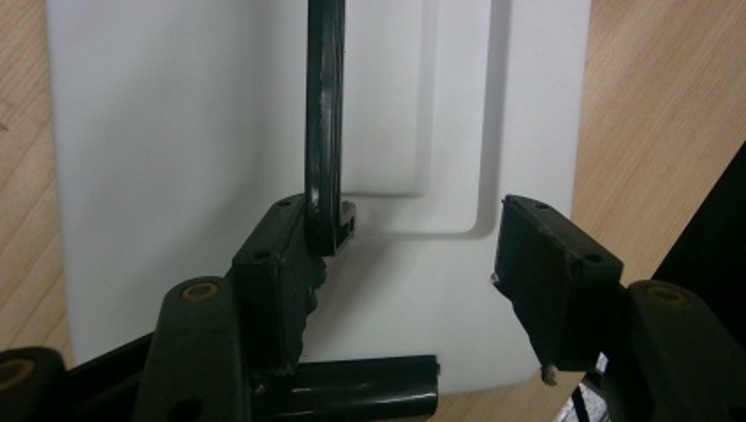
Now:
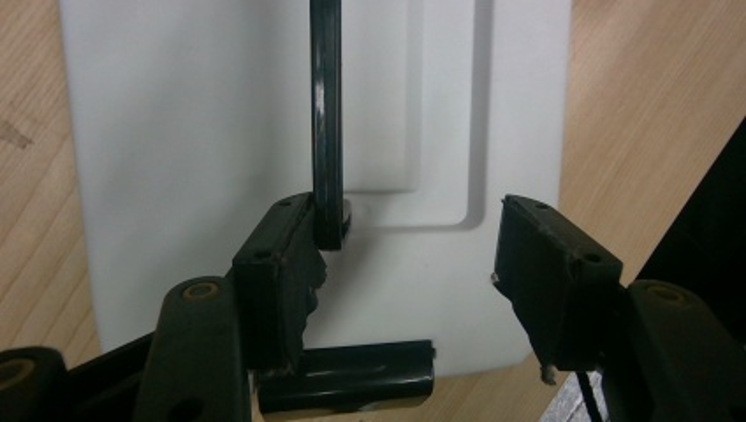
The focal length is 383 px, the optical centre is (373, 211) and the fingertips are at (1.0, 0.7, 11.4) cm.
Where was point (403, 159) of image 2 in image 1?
[413, 161]
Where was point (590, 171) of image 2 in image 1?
[599, 181]
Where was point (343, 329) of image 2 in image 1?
[346, 341]
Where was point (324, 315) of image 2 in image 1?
[326, 326]
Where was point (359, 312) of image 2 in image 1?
[364, 323]
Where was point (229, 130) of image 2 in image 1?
[222, 128]
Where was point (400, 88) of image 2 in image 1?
[411, 87]
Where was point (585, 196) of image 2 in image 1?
[593, 207]
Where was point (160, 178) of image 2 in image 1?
[147, 176]
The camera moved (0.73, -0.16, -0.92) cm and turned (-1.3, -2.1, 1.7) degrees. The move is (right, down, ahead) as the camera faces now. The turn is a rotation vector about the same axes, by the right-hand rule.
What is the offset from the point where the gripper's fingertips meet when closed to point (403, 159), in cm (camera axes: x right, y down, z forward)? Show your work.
Same point in image 1: (413, 161)
Lens distortion: small
With the camera's turn undone = (413, 161) rotated by (1.3, 2.1, -1.7) degrees = (426, 151)
Disparity in x = 426 - 403 = 23 px
Pixels from centre = 426 - 373 = 53 px
Depth = (focal length * move right - pixels from centre * move ahead) / disparity = (383 * 0.73 - 53 * (-0.92)) / 23 = (279.59 - (-48.76)) / 23 = 328.35 / 23 = 14.3 cm
Right of the camera = (x - centre x) * depth / focal length = (403 - 373) * 14.3 / 383 = 1.1 cm
Down from the camera = (y - centre y) * depth / focal length = (159 - 211) * 14.3 / 383 = -1.9 cm
From the fingertips = (right, down, depth) - fingertips = (1.1, -1.9, 14.3) - (1.0, 0.7, 11.4) = (0.1, -2.6, 2.9) cm
Between the fingers? no
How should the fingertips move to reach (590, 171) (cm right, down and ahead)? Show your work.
Same point in image 1: (599, 181)
Lens distortion: small
With the camera's turn undone = (599, 181) rotated by (1.3, 2.1, -1.7) degrees = (618, 164)
Disparity in x = 618 - 590 = 28 px
Pixels from centre = 618 - 373 = 245 px
Depth = (focal length * move right - pixels from centre * move ahead) / disparity = (383 * 0.73 - 245 * (-0.92)) / 28 = (279.59 - (-225.4)) / 28 = 504.99 / 28 = 18.0 cm
Right of the camera = (x - centre x) * depth / focal length = (590 - 373) * 18.0 / 383 = 10.2 cm
Down from the camera = (y - centre y) * depth / focal length = (171 - 211) * 18.0 / 383 = -1.9 cm
From the fingertips = (right, down, depth) - fingertips = (10.2, -1.9, 18.0) - (1.0, 0.7, 11.4) = (9.2, -2.6, 6.6) cm
Between the fingers? no
